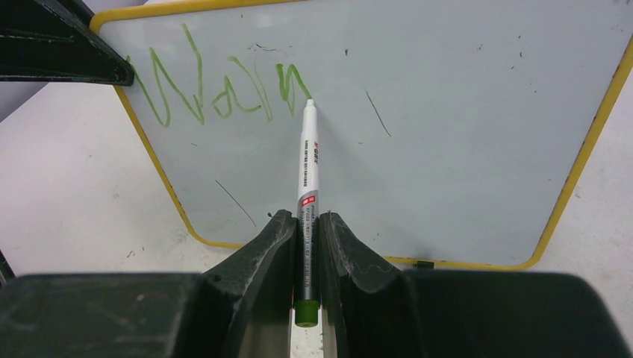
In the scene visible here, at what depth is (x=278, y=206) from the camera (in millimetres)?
271

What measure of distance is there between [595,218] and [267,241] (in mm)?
319

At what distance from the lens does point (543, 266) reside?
10.78 inches

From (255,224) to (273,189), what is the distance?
0.050m

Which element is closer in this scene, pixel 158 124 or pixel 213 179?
pixel 158 124

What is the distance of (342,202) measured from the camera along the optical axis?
251 mm

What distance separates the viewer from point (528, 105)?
175 millimetres

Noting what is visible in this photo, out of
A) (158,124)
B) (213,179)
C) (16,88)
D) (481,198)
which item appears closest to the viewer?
(481,198)

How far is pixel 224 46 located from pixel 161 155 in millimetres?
121

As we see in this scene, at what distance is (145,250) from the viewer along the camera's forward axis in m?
0.357

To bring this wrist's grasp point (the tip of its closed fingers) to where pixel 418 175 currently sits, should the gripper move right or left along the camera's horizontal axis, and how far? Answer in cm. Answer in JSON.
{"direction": "right", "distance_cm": 7.3}

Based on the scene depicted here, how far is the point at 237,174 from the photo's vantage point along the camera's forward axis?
26.1 cm

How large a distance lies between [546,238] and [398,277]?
0.242 meters

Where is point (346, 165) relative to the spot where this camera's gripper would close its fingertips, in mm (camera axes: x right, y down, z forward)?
(26, -27, 80)

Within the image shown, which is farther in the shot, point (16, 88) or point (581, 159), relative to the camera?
point (16, 88)

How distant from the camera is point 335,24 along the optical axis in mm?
175

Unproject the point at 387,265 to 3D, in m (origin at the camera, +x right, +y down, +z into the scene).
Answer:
(0.019, 0.022, 0.084)

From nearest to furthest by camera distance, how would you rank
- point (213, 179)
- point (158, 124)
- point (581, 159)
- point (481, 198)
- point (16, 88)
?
point (581, 159)
point (481, 198)
point (158, 124)
point (213, 179)
point (16, 88)

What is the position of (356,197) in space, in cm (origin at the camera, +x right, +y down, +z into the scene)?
(3.2, 1.4, 24.5)

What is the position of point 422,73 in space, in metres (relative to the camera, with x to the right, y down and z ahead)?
(0.061, -0.059, 0.180)

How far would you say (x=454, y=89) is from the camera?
180mm

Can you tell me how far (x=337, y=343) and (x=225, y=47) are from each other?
0.184 m

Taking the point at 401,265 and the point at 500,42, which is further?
the point at 401,265

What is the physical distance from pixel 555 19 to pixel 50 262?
0.509 metres

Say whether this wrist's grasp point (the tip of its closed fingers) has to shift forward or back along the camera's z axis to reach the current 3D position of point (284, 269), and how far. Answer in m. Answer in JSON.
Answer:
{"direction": "back", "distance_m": 0.058}

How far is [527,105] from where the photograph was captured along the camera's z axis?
0.574ft

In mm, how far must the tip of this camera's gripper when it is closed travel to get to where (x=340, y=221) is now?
27
